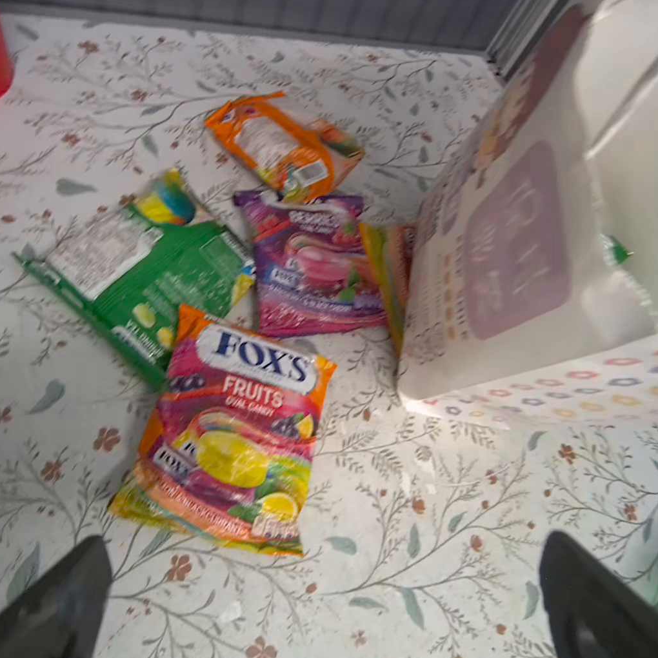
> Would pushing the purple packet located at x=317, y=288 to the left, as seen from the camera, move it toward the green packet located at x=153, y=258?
Yes
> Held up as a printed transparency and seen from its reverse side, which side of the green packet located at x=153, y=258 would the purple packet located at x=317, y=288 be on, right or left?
Left
